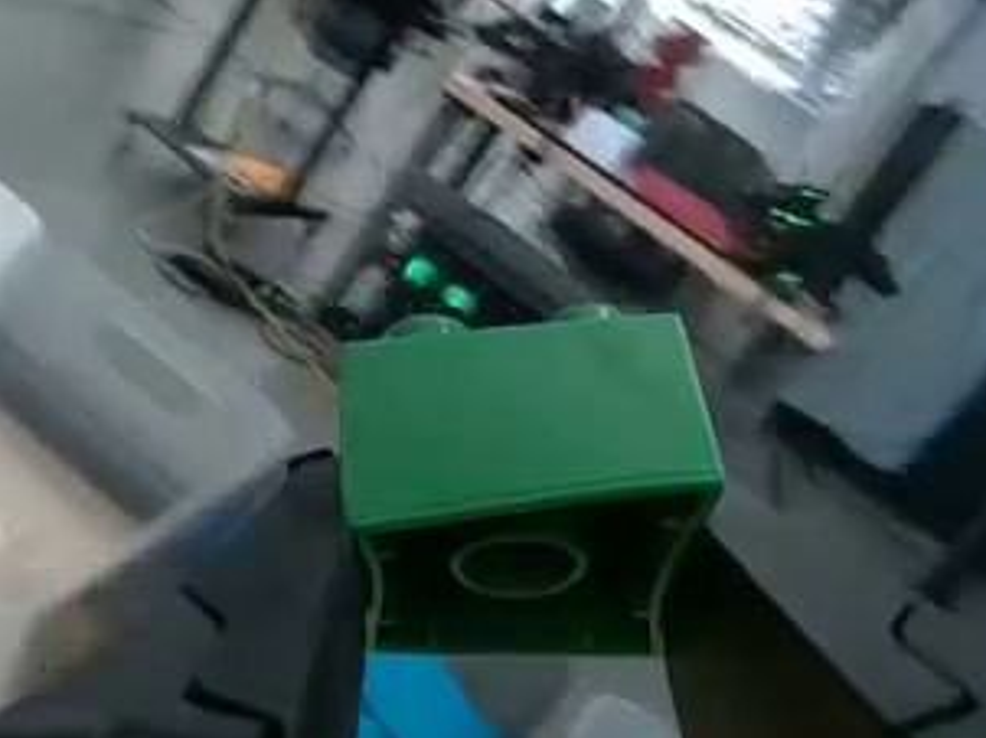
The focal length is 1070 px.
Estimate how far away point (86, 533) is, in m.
0.436
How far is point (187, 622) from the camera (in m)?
0.071
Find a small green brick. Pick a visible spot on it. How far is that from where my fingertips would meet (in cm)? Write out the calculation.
Where the fingertips would meet: pixel (514, 506), depth: about 10.9 cm
Small green brick: pixel (530, 465), depth: about 8.9 cm
Forward = object depth - fingertip depth = 8.9 - 10.9 = -2.0 cm
Right of the fingertips: about -0.1 cm
Down from the fingertips: about -0.7 cm
Straight-line distance = sqrt(forward^2 + right^2 + down^2) = sqrt((-2.0)^2 + (-0.1)^2 + (-0.7)^2) = 2.1 cm
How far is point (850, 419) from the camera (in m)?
3.856
